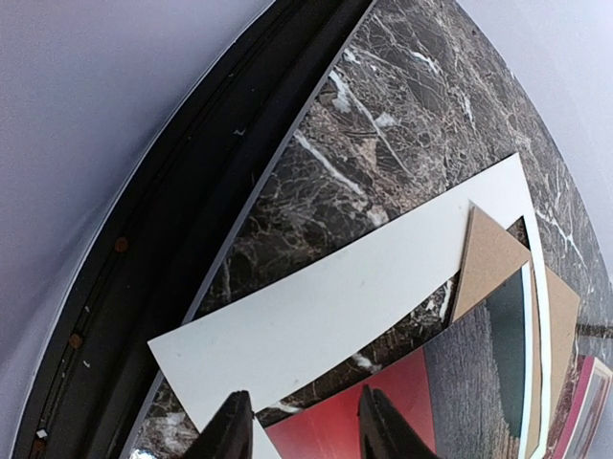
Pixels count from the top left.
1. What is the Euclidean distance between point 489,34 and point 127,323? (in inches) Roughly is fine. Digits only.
16
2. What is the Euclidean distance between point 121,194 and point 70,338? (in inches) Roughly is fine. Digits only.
3
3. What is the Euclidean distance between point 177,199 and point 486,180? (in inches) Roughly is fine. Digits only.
8
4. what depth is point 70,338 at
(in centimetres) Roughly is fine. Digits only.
13
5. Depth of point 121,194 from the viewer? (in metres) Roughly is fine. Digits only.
0.15
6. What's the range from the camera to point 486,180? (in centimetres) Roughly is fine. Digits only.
21
